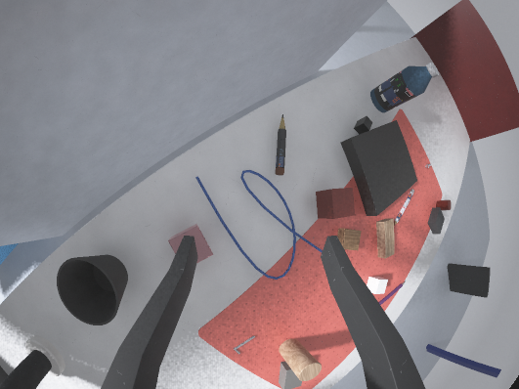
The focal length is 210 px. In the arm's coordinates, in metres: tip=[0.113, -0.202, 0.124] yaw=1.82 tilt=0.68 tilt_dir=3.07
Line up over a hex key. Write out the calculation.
Hex key: at (241, 344)
Spot straight below the gripper: (222, 226)
Offset right in the picture: about 0.031 m
Offset up in the picture: about -0.199 m
Picture right, in the arm's axes = (cos(yaw), sin(yaw)) = (cos(1.82), sin(1.82)) = (-0.247, 0.969)
Picture up, in the arm's axes = (-sin(yaw), cos(yaw)) = (-0.969, -0.247)
Move = offset right * picture right + offset up * picture up = 0.031 * (-0.247, 0.969) + (-0.199) * (-0.969, -0.247) = (0.185, 0.079) m
Target = tip + move = (0.113, -0.202) + (0.185, 0.079) = (0.298, -0.123) m
Length of the move = sqrt(0.185^2 + 0.079^2) = 0.201 m
Lined up before the move (within 0.02 m)? 0.201 >= 0.02, so no
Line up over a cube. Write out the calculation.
Cube: at (198, 238)
Spot straight below the gripper: (222, 226)
Offset right in the picture: about -0.034 m
Offset up in the picture: about -0.012 m
Picture right, in the arm's axes = (cos(yaw), sin(yaw)) = (cos(1.82), sin(1.82)) = (-0.247, 0.969)
Picture up, in the arm's axes = (-sin(yaw), cos(yaw)) = (-0.969, -0.247)
Move = offset right * picture right + offset up * picture up = -0.034 * (-0.247, 0.969) + (-0.012) * (-0.969, -0.247) = (0.020, -0.030) m
Target = tip + move = (0.113, -0.202) + (0.020, -0.030) = (0.133, -0.232) m
Length of the move = sqrt(0.020^2 + (-0.030)^2) = 0.036 m
Lined up before the move (within 0.02 m)? 0.036 >= 0.02, so no
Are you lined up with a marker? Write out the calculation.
Marker: at (281, 149)
Spot straight below the gripper: (222, 226)
Offset right in the picture: about 0.086 m
Offset up in the picture: about 0.118 m
Picture right, in the arm's axes = (cos(yaw), sin(yaw)) = (cos(1.82), sin(1.82)) = (-0.247, 0.969)
Picture up, in the arm's axes = (-sin(yaw), cos(yaw)) = (-0.969, -0.247)
Move = offset right * picture right + offset up * picture up = 0.086 * (-0.247, 0.969) + 0.118 * (-0.969, -0.247) = (-0.136, 0.054) m
Target = tip + move = (0.113, -0.202) + (-0.136, 0.054) = (-0.023, -0.148) m
Length of the move = sqrt((-0.136)^2 + 0.054^2) = 0.146 m
Lined up (within 0.02 m)? 0.146 >= 0.02, so no
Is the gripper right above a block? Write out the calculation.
Block: at (349, 238)
Spot straight below the gripper: (222, 226)
Offset right in the picture: about 0.211 m
Offset up in the picture: about -0.026 m
Picture right, in the arm's axes = (cos(yaw), sin(yaw)) = (cos(1.82), sin(1.82)) = (-0.247, 0.969)
Picture up, in the arm's axes = (-sin(yaw), cos(yaw)) = (-0.969, -0.247)
Move = offset right * picture right + offset up * picture up = 0.211 * (-0.247, 0.969) + (-0.026) * (-0.969, -0.247) = (-0.027, 0.211) m
Target = tip + move = (0.113, -0.202) + (-0.027, 0.211) = (0.086, 0.009) m
Length of the move = sqrt((-0.027)^2 + 0.211^2) = 0.213 m
Lined up (within 0.02 m)? 0.213 >= 0.02, so no
